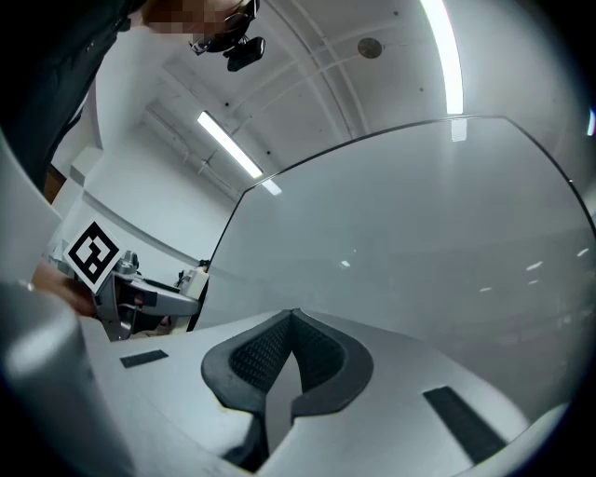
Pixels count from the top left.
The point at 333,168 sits 41.5 cm from the camera.
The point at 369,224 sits 25.3 cm from the camera.
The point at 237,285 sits 38.6 cm from the camera.
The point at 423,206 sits 20.2 cm from the camera.
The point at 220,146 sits 195.1 cm from the camera.
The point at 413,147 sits 27.1 cm from the camera.
